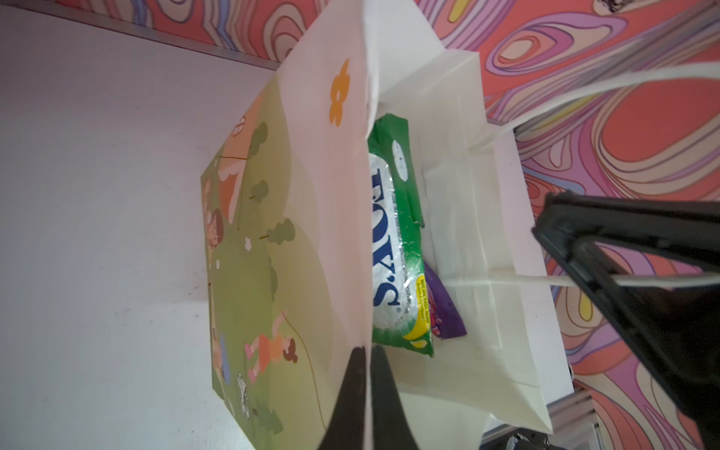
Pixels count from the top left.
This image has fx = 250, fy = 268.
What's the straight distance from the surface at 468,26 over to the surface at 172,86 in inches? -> Roughly 22.3 inches
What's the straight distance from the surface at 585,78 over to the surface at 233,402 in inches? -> Roughly 38.9 inches
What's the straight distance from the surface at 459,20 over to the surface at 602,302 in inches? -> Roughly 22.7 inches
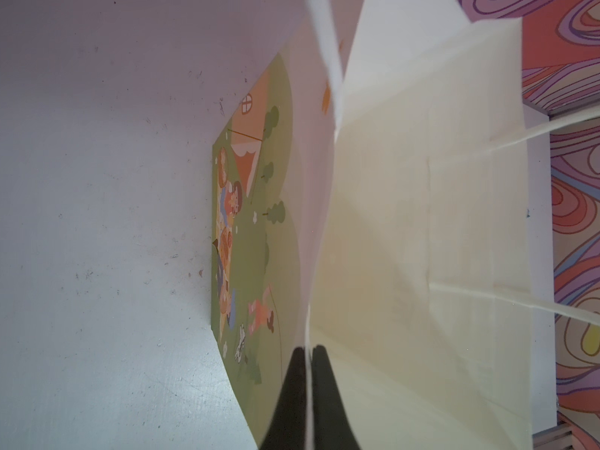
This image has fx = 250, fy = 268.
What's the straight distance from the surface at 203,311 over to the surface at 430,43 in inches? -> Roughly 12.5 inches
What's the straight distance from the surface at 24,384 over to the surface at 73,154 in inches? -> Roughly 8.5 inches
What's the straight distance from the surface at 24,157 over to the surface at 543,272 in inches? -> Roughly 37.0 inches
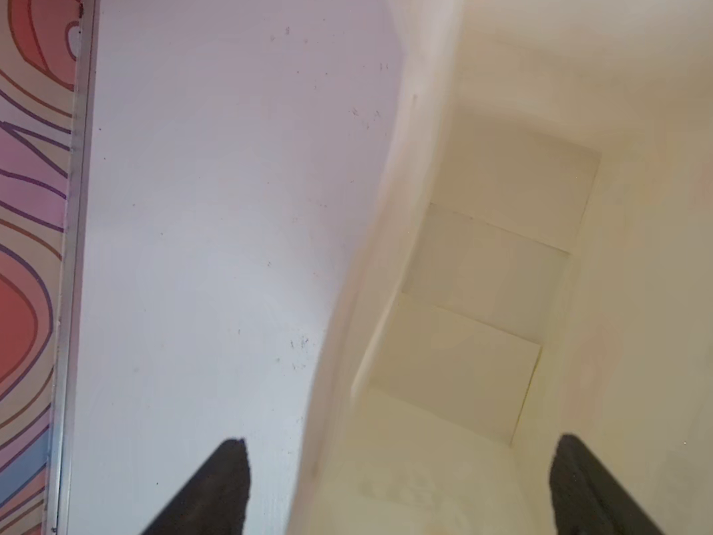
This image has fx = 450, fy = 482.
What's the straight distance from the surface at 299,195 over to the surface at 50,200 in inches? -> Roughly 9.8 inches
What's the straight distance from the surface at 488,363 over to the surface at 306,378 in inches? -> Roughly 5.4 inches
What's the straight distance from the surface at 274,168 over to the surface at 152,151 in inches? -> Roughly 4.2 inches
